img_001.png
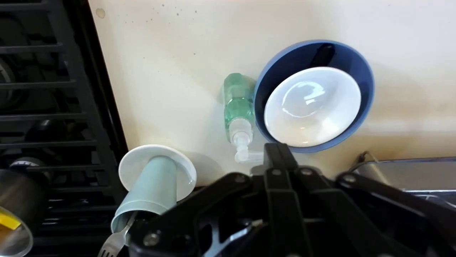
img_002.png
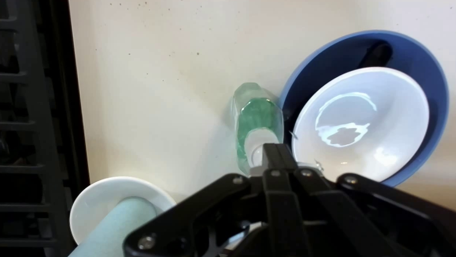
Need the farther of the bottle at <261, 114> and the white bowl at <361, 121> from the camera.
The white bowl
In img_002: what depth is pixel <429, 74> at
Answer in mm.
Approx. 264 millimetres
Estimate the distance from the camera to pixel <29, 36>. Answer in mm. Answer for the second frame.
Approx. 267 millimetres
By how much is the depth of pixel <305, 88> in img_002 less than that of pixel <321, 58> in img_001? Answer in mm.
87 millimetres
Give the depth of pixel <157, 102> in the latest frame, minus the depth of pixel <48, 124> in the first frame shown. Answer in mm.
-127 millimetres
